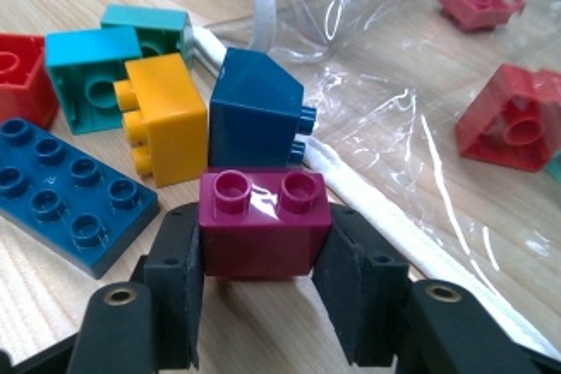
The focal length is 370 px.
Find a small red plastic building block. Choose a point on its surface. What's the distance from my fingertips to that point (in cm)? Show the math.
Where the fingertips would meet: pixel (258, 228), depth ≈ 11.2 cm
Small red plastic building block: pixel (525, 117), depth ≈ 13.3 cm
Ahead = object depth - fingertip depth = 13.3 - 11.2 = 2.1 cm
Right of the fingertips ≈ 9.8 cm
Down from the fingertips ≈ -3.9 cm
Total distance = √(ahead² + right² + down²) = √(2.1² + 9.8² + (-3.9)²) = 10.8 cm
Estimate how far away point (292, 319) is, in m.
0.110
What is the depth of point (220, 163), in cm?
13.6
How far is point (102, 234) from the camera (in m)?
0.110
